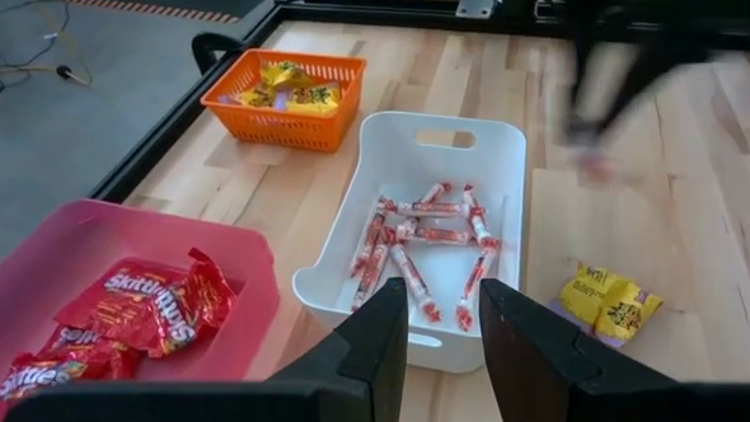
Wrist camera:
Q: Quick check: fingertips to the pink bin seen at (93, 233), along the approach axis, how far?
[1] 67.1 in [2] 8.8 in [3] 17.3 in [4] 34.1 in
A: 2
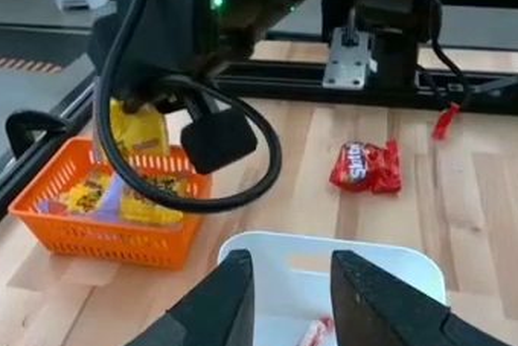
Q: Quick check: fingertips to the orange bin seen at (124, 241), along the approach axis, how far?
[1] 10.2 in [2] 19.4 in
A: 1
